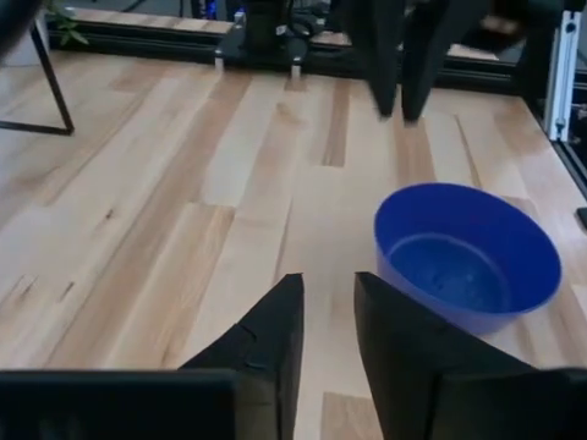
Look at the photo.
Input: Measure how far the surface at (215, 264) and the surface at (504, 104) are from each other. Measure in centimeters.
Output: 46.1cm
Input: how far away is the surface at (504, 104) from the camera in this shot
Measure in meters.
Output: 0.539m
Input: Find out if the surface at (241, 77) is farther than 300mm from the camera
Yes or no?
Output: yes
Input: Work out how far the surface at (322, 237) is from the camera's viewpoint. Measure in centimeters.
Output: 33.3cm
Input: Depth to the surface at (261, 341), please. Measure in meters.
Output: 0.067m
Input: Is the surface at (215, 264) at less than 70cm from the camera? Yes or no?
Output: yes
